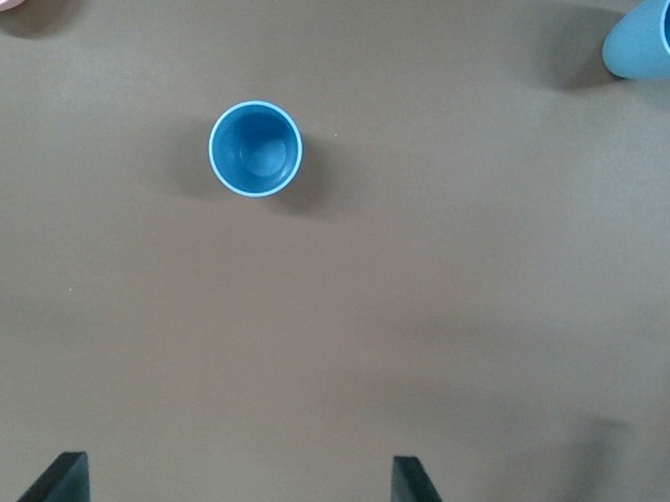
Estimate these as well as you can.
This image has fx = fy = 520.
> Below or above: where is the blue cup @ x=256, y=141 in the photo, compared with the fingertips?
Above
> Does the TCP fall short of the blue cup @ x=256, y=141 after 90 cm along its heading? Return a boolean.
False
